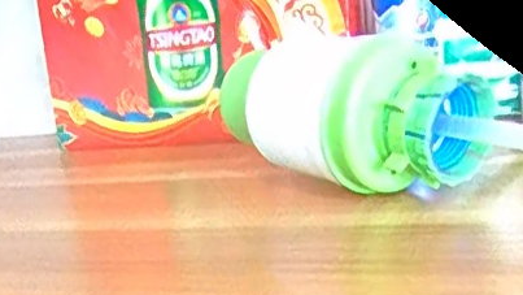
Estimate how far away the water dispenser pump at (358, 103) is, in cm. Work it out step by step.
Edges: (220, 112), (494, 112)
Actual size ≈ 21.8 cm
Size in pixels = 494 - 220 = 274 px
Focal length ≈ 740 px
Depth = focal length × actual size / size in pixels = 740 × 21.8 / 274 = 58.9 cm
